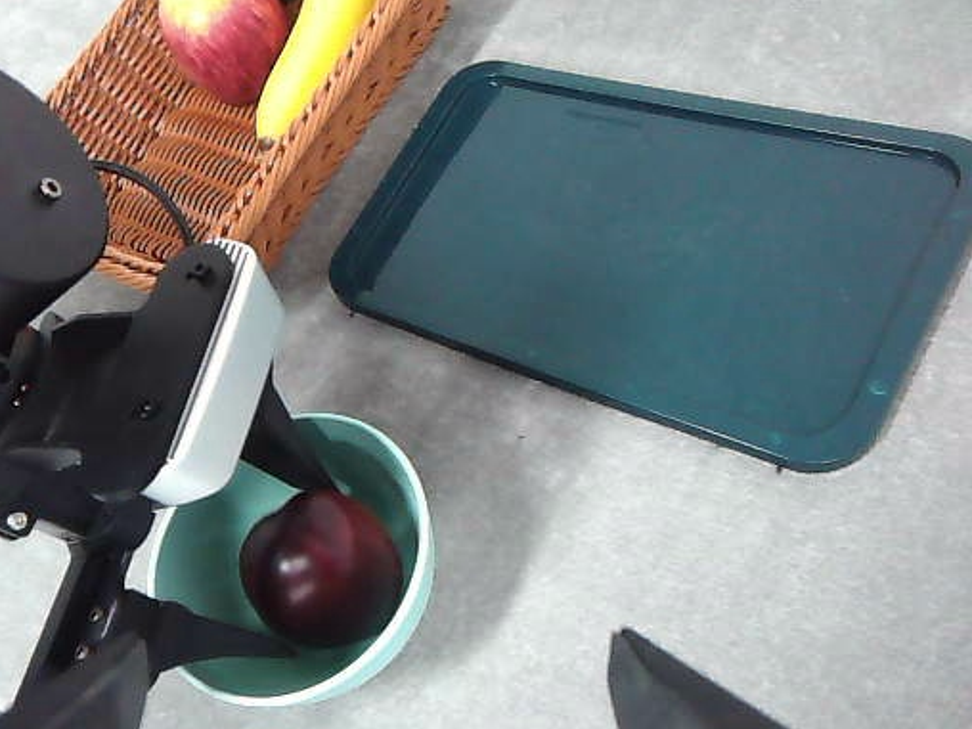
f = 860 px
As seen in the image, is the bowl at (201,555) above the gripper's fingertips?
Yes.
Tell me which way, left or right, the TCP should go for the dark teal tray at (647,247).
Right.
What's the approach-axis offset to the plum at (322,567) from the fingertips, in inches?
Approximately 6.4 in.
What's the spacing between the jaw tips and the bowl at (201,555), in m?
Approximately 0.229 m.
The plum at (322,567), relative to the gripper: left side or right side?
Left.
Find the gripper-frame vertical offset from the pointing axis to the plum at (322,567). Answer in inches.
3.0 in down.
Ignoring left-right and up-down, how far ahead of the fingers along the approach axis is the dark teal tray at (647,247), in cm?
Approximately 29.8 cm.
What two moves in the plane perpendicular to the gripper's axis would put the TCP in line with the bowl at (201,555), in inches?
2.7 in left and 3.5 in down.
